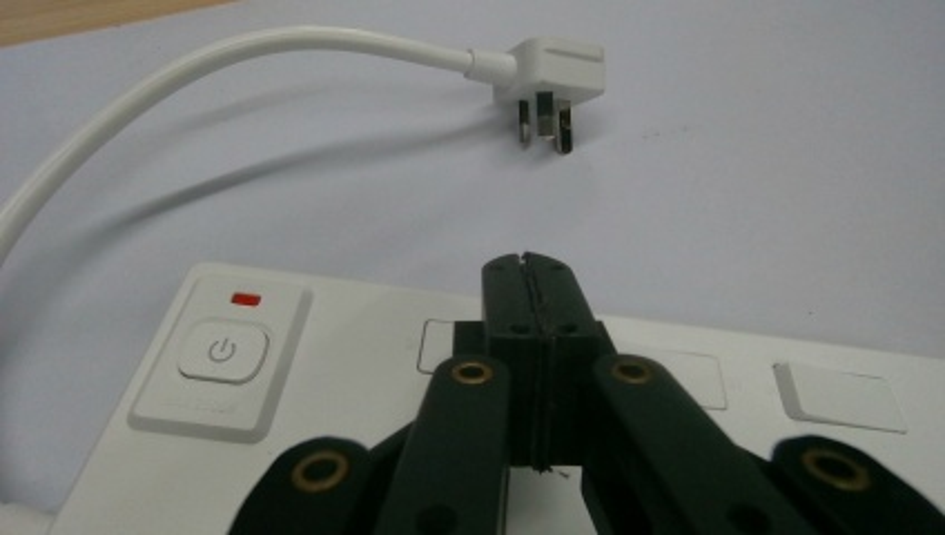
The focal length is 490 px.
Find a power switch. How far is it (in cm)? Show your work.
Location: (223, 346)
Edge pixels: (184, 347), (264, 355)
Size in pixels = sqrt((264 - 184)^2 + (355 - 347)^2) = 80 px
Real size ≈ 1.8 cm
Depth = focal length * real size / size in pixels = 490 * 1.8 / 80 = 11.0 cm
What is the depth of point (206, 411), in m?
0.101
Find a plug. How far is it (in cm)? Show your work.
Location: (547, 76)
Edge pixels: (523, 143), (543, 38)
Size in pixels = sqrt((543 - 523)^2 + (143 - 38)^2) = 107 px
Real size ≈ 3.9 cm
Depth = focal length * real size / size in pixels = 490 * 3.9 / 107 = 17.9 cm
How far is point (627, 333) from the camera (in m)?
0.123
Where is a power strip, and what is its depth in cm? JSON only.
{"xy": [286, 357], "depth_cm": 11.0}
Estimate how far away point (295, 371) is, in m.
0.110
